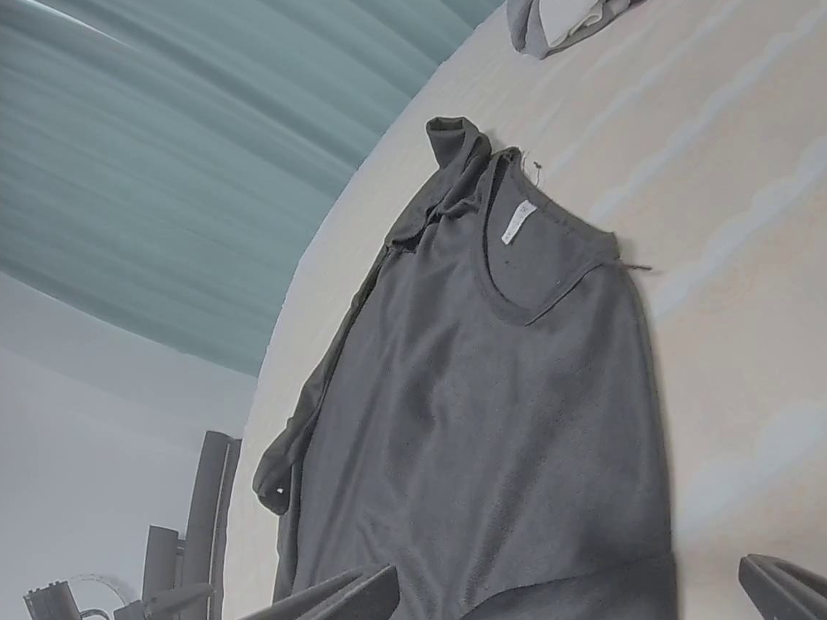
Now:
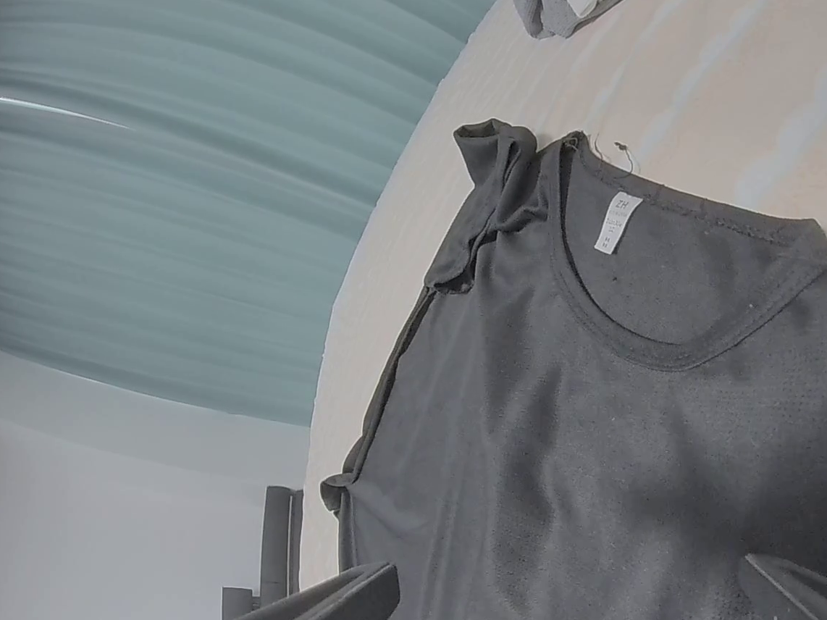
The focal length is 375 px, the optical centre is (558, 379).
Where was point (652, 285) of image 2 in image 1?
[525, 269]
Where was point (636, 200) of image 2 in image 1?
[532, 208]
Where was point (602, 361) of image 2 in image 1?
[485, 318]
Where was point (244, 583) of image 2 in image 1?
[171, 524]
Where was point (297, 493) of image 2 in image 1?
[236, 441]
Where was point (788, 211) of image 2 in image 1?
[609, 226]
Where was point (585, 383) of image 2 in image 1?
[471, 333]
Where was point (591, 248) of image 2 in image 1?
[498, 238]
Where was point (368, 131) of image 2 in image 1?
[364, 96]
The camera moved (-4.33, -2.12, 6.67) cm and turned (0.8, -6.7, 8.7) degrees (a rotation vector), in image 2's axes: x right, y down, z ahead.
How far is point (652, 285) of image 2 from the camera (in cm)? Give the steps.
Match in image 1: (525, 269)
Lens distortion: small
Corrected for the turn = (525, 269) rotated by (-0.8, 6.7, -8.7) degrees = (553, 278)
Disparity in x = 553 − 652 = -99 px
Pixels from centre = 553 − 558 = -5 px
Depth = (focal length × move right − pixels from centre × move ahead) ÷ disparity = (375 × (-4.33) − (-5) × 6.67) ÷ (-99) = (-1623.75 − (-33.35)) ÷ (-99) = -1590.4 ÷ (-99) = 16.1 cm
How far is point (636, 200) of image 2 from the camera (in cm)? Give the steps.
Match in image 1: (532, 208)
Lens distortion: too large to triangulate
Estimated depth ≈ 17.0 cm
